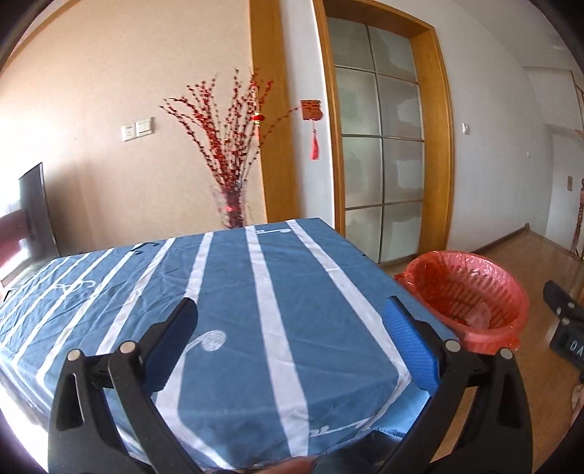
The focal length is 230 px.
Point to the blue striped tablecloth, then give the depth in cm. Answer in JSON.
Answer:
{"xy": [237, 292], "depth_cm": 36.5}

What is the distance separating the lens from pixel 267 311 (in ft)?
1.033

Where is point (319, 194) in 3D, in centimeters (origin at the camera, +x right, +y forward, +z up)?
(15.2, 113.5, 22.7)

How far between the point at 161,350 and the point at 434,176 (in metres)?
1.880

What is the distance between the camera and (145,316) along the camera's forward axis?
0.298m

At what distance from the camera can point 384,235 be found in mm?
1686

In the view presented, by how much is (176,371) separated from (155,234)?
3.247 ft

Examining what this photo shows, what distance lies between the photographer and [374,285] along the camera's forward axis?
1.155ft

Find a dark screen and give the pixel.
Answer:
(34, 211)

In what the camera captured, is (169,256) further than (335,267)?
Yes

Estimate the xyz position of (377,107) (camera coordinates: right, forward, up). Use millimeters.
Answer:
(619, 1309, 932)

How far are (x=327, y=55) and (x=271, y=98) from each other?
1.353 feet

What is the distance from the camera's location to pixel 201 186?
986 mm

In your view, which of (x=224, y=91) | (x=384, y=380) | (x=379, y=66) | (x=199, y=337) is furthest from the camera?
(x=379, y=66)

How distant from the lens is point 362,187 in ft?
4.924

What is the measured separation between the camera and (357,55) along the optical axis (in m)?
1.134

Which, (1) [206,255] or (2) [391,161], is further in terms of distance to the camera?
(2) [391,161]

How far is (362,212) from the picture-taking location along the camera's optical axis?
1569mm

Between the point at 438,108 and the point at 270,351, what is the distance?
72.33 inches
